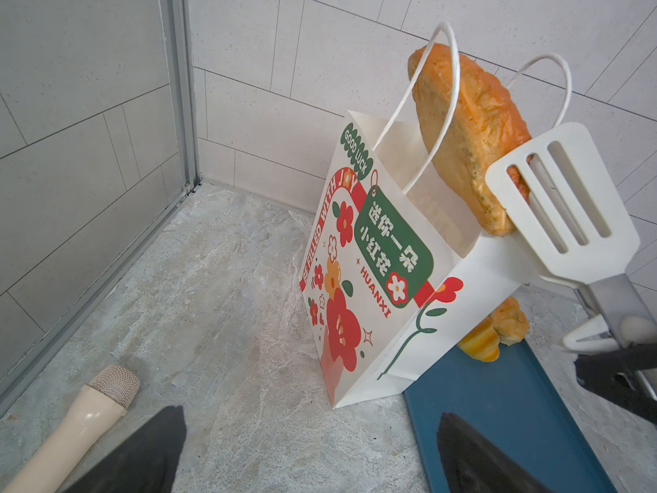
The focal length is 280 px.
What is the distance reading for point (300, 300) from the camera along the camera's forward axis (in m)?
0.47

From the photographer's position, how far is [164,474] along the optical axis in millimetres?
72

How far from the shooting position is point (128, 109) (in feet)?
1.36

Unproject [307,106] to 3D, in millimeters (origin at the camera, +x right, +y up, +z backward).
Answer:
(-41, 240, -525)

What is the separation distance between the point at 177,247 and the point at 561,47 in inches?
26.87

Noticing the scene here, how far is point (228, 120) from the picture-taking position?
0.56 metres

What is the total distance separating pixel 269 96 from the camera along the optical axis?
0.52 metres

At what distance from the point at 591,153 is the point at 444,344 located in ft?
0.59

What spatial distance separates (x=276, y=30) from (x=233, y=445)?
56.3cm

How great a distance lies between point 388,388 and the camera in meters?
0.36

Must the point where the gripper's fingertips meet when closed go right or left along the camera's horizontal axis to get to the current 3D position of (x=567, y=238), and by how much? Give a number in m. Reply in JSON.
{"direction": "right", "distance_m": 0.139}

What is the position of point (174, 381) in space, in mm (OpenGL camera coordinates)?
(-195, -160, -330)

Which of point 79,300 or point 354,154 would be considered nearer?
point 354,154

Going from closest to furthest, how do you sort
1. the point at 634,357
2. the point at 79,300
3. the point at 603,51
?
the point at 634,357, the point at 79,300, the point at 603,51

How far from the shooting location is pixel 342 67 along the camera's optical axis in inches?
18.87

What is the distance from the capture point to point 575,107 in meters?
0.50

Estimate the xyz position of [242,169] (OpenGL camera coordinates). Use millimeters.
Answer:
(-197, 160, -622)

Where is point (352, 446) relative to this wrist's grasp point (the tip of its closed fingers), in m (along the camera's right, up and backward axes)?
(0.036, -0.179, -0.246)

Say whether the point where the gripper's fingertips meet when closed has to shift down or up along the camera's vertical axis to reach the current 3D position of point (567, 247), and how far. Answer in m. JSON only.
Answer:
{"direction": "up", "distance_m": 0.055}

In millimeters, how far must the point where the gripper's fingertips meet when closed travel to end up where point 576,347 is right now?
168

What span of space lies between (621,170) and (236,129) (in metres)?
0.73

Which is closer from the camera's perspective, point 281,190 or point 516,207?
point 516,207

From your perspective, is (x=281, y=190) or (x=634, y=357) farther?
(x=281, y=190)

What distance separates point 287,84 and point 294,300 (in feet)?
1.19

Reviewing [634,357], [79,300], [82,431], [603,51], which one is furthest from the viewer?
[603,51]

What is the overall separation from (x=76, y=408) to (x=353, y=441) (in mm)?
310

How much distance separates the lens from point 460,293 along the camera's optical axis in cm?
21.2
